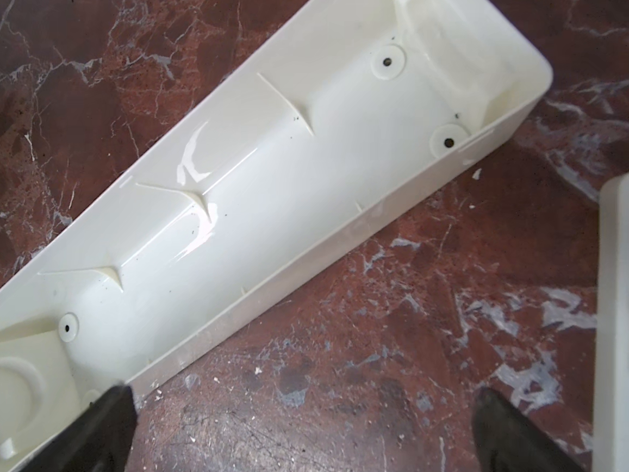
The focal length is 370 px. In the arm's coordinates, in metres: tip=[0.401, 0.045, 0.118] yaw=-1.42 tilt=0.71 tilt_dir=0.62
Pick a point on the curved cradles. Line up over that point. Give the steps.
Curved cradles: pixel (17, 369)
Going straight down, the gripper lands at: (375, 328)
Offset right in the image ≈ -0.236 m
Offset up in the image ≈ -0.037 m
Image right, in the arm's axes = (cos(yaw), sin(yaw)) = (cos(-1.42), sin(-1.42)) = (0.150, -0.989)
Image up, in the arm's axes = (-sin(yaw), cos(yaw)) = (0.989, 0.150)
Move = offset right × image right + offset up × image up = -0.236 × (0.150, -0.989) + (-0.037) × (0.989, 0.150) = (-0.072, 0.228) m
Goal = tip + move = (0.401, 0.045) + (-0.072, 0.228) = (0.329, 0.273) m
Distance to move = √((-0.072)² + 0.228²) = 0.239 m
Lined up before moving (within 0.02 m)? 0.239 ≥ 0.02, so no
